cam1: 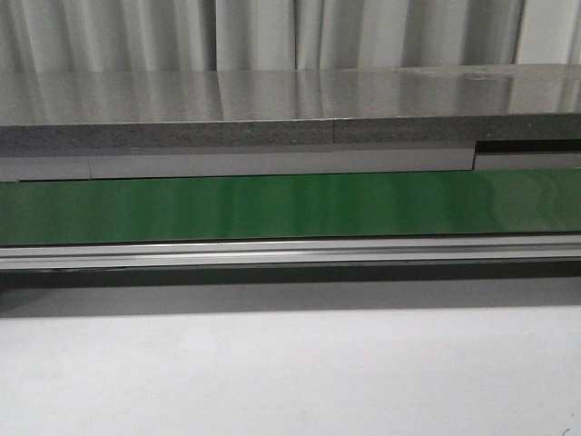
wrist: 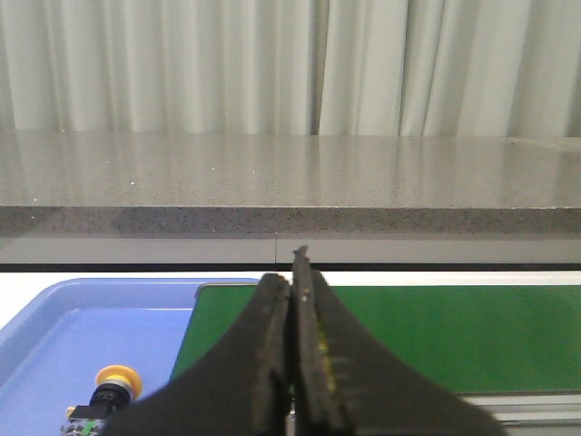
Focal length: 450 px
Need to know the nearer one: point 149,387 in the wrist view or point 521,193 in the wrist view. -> Point 149,387 in the wrist view.
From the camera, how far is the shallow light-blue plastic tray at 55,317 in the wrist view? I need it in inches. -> 18.6 inches.
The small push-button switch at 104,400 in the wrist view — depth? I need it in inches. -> 13.2 inches.
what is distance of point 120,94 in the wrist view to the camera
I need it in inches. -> 40.6 inches.
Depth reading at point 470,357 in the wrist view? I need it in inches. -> 13.3 inches.
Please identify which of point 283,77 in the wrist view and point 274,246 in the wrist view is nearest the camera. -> Point 274,246 in the wrist view.
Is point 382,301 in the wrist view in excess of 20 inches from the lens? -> No.
